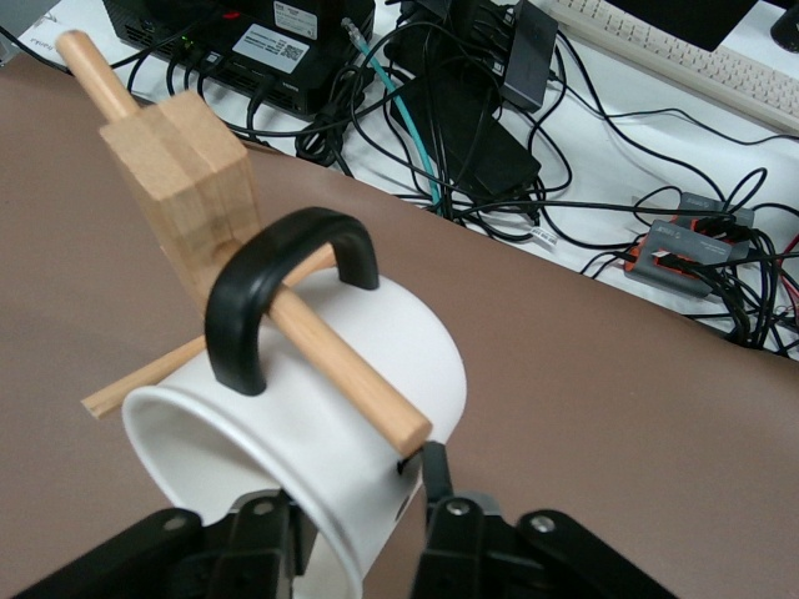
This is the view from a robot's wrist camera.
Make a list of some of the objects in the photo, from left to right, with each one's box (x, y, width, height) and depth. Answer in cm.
- black cable: [165, 45, 21, 51]; 52.9 cm
- black cable: [246, 75, 32, 72]; 52.7 cm
- black cable: [295, 65, 80, 112]; 53.0 cm
- teal ethernet cable: [341, 17, 100, 196]; 54.6 cm
- black power adapter: [400, 69, 141, 136]; 54.8 cm
- white keyboard: [549, 0, 250, 135]; 69.8 cm

